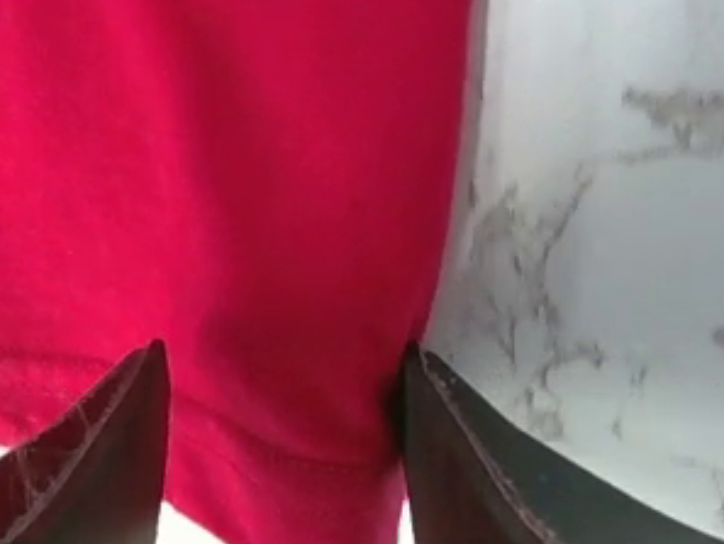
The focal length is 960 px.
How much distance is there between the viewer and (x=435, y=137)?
0.437ft

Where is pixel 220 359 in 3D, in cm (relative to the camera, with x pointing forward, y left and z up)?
(15.6, 2.3, -1.4)

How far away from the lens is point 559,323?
0.14 meters

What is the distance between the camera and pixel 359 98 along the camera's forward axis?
13.4cm

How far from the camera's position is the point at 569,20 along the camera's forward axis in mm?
122

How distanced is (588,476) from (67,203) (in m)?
0.11

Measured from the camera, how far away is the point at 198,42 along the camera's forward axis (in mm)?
140

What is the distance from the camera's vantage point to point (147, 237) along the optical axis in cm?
16.0

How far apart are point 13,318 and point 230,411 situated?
51 mm

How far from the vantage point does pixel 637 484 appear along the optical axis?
145 millimetres

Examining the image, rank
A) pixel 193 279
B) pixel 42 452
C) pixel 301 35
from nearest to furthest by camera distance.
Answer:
pixel 42 452, pixel 301 35, pixel 193 279

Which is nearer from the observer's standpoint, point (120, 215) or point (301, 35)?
point (301, 35)

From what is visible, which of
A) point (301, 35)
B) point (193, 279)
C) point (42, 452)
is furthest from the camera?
point (193, 279)

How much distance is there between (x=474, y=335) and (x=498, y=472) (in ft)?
0.17

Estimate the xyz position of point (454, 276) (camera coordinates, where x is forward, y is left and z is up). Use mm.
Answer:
(144, -14, -1)

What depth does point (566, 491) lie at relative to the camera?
0.300 ft

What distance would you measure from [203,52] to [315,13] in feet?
0.06

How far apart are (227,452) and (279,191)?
0.154 feet

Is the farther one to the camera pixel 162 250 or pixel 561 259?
pixel 162 250

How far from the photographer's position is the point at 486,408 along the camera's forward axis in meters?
0.12

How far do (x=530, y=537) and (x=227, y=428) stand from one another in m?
0.09

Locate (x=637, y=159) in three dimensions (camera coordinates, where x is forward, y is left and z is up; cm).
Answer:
(12.6, -3.6, 1.5)

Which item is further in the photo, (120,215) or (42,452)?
(120,215)
